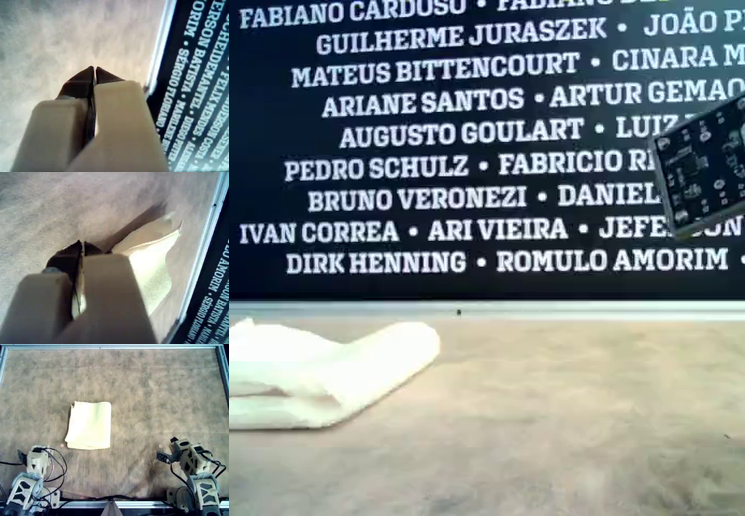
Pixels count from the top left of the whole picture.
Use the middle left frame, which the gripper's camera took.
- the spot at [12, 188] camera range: 3in
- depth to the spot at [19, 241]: 4in
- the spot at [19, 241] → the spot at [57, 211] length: 1in
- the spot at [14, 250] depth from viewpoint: 4in
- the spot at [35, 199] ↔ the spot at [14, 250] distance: 1in
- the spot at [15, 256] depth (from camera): 4in
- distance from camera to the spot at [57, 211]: 4in
